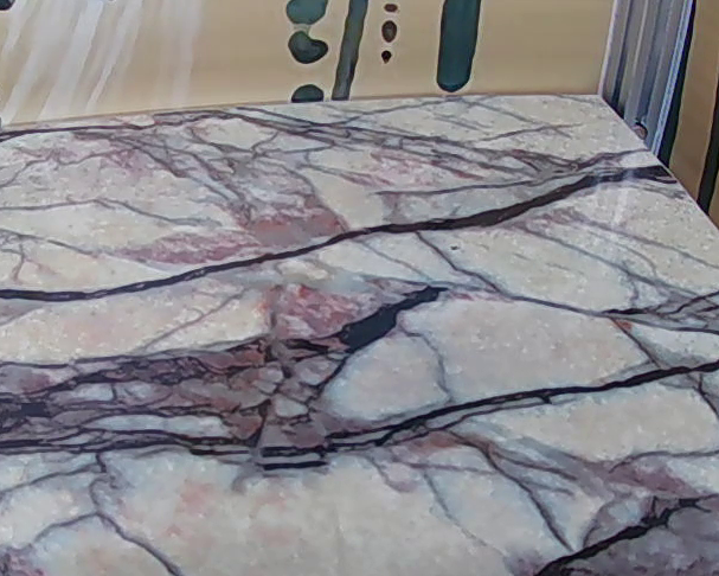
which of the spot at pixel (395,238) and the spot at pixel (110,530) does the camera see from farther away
Probably the spot at pixel (395,238).
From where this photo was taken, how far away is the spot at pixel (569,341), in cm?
I'd estimate 28.7 centimeters.
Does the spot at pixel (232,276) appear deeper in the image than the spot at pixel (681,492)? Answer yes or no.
yes
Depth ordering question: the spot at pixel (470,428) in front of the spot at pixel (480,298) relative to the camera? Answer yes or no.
yes
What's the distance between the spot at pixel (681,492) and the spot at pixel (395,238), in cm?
Around 15.6 centimeters.
